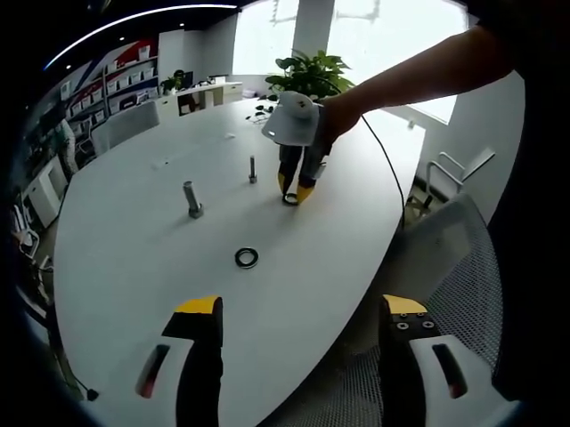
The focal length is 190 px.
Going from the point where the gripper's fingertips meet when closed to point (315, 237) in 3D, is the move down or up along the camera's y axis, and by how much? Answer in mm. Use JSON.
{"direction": "up", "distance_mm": 27}

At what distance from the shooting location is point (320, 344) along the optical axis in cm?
18.7

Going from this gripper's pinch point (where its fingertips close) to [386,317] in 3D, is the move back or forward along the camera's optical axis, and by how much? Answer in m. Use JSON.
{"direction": "back", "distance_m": 0.029}

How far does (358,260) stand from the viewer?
0.280 meters

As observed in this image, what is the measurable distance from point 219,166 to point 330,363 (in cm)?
46.7

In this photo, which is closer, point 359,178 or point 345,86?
point 359,178

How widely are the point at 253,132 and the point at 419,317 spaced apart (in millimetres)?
704

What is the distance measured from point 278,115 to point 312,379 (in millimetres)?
324

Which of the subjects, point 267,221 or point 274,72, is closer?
point 267,221

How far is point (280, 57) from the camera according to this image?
8.076 feet

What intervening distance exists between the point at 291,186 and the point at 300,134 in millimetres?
177

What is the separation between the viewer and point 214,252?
26.5cm

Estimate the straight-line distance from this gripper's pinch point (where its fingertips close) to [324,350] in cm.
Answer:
12.3

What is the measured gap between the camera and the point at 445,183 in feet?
3.694

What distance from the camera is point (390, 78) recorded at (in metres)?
0.202

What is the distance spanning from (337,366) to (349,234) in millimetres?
214

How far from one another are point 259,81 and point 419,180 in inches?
134.98

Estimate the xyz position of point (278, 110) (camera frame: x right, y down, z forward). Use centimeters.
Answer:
(-2.3, -13.9, 21.5)

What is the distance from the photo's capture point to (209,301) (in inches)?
3.77

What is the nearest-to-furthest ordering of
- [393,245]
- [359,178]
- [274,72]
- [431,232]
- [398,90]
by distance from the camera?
1. [398,90]
2. [431,232]
3. [393,245]
4. [359,178]
5. [274,72]

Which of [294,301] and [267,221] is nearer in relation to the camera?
[294,301]

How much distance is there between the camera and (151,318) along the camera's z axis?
0.172 meters

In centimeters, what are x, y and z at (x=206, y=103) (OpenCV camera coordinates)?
(-168.0, -214.6, 276.9)

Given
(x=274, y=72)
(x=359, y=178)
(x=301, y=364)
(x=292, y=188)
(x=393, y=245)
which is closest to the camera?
(x=301, y=364)

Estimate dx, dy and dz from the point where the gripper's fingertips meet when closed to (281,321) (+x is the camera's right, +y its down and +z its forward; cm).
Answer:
(-2.0, 6.8, 8.9)

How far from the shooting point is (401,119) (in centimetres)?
137.3

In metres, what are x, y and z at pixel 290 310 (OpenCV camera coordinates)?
(-0.006, 0.117, 0.216)
